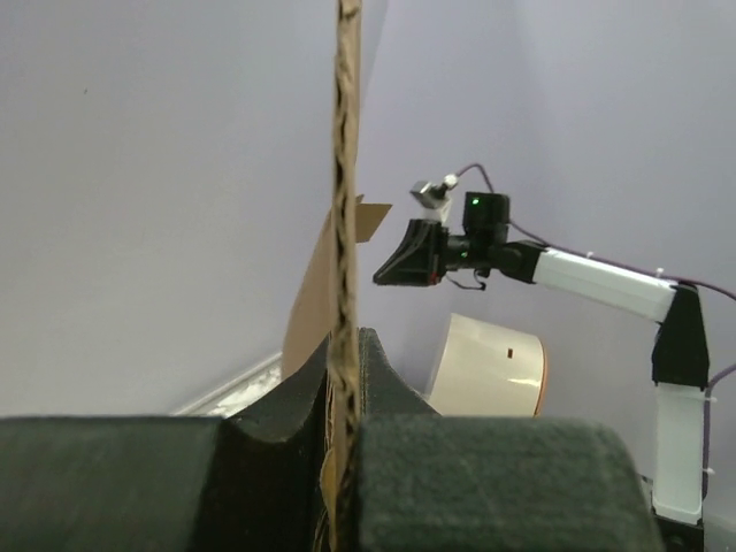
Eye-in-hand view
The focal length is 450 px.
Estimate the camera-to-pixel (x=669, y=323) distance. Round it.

About 57 cm.

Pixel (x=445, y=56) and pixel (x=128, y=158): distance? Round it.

About 65 cm.

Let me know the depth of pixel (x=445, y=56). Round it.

About 90 cm.

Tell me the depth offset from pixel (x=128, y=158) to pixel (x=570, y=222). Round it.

About 34 cm.

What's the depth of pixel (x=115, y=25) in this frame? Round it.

About 46 cm.

